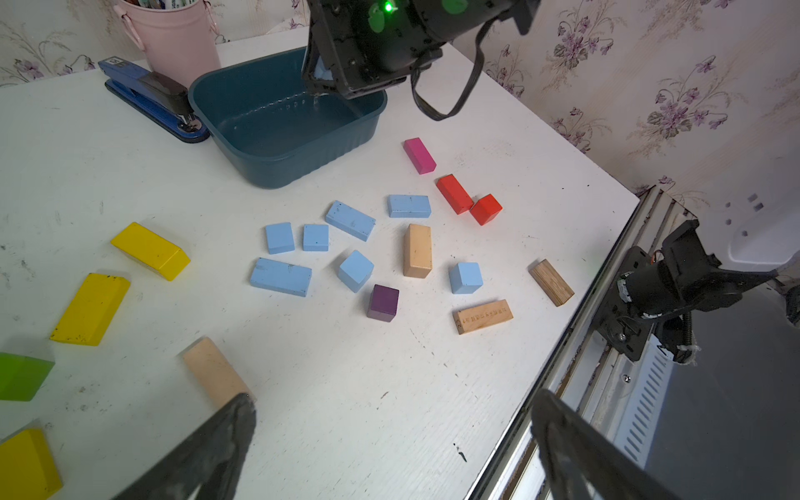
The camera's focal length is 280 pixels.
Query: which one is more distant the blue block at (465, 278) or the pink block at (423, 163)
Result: The pink block.
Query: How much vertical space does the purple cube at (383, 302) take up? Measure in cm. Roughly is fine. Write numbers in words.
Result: Three centimetres.
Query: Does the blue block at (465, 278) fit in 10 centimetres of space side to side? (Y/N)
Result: Y.
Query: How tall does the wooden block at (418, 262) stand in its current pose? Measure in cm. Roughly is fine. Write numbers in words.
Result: Three centimetres.
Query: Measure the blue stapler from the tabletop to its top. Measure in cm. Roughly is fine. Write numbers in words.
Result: Six centimetres.
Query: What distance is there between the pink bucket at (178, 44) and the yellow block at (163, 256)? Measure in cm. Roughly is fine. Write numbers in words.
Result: Twenty-six centimetres.
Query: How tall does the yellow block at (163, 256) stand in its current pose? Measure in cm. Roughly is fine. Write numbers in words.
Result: Three centimetres.
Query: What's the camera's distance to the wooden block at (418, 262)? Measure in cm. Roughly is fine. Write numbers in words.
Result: Thirty-five centimetres.
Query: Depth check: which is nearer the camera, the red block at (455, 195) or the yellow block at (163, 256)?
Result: The yellow block.
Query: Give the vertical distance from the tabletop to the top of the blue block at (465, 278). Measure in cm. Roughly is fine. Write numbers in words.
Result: Three centimetres.
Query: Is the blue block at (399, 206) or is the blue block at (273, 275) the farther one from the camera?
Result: The blue block at (399, 206).
